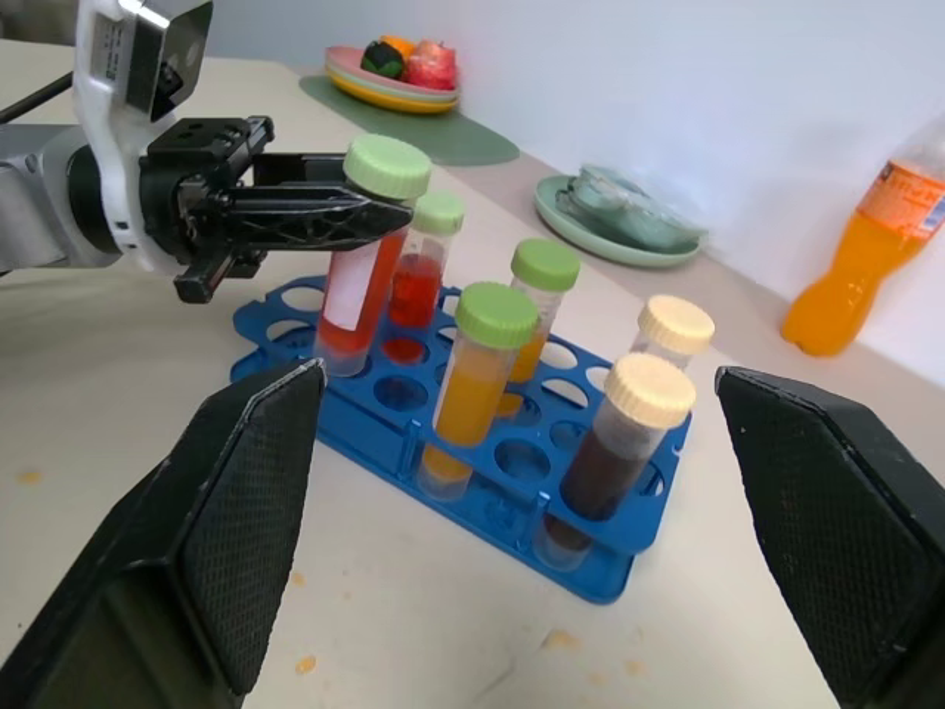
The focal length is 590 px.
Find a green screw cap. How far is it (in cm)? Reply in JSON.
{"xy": [386, 166], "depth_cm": 24.6}
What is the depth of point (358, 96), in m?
0.77
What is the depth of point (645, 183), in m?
0.72
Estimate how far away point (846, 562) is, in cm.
6.9
